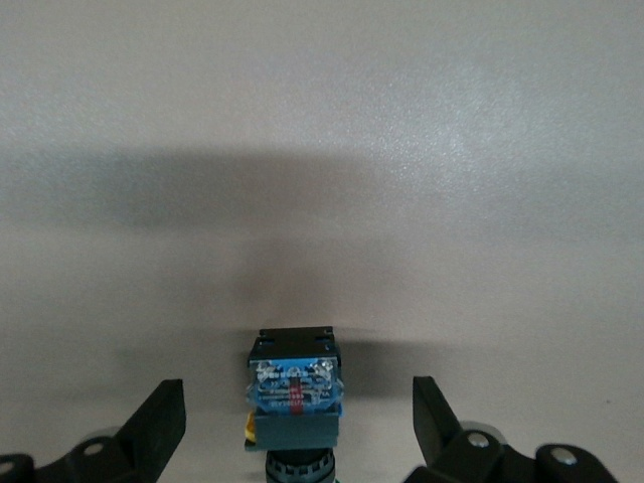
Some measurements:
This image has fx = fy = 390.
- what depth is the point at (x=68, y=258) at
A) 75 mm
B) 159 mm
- B)
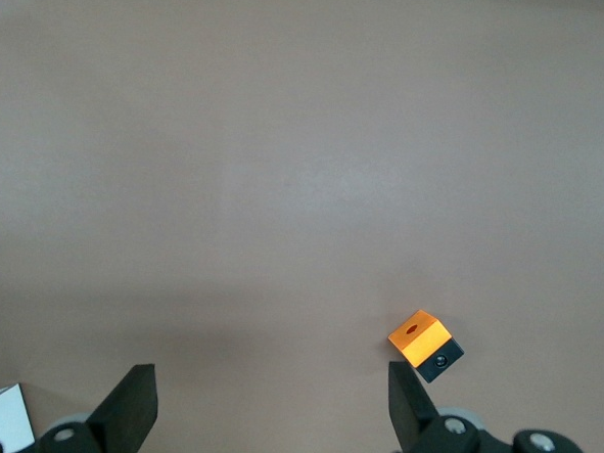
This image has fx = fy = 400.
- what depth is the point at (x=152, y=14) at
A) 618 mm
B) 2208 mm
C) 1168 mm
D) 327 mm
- A)
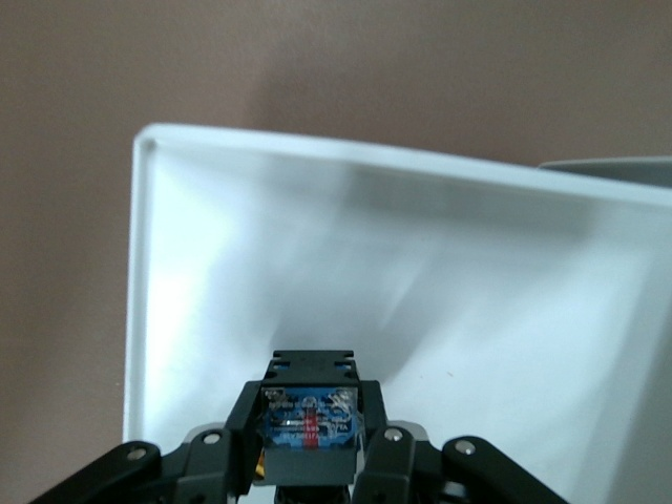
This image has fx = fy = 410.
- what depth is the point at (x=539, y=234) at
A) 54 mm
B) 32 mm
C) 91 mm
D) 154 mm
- D)
